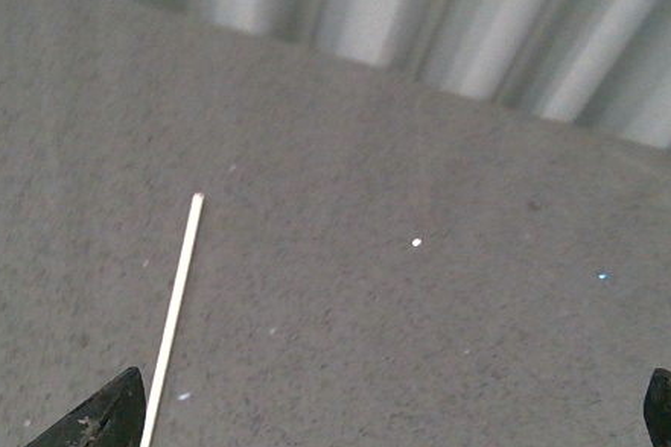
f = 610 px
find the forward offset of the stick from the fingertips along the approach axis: around 0.319 m
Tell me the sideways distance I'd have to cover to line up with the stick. 0.105 m to the left
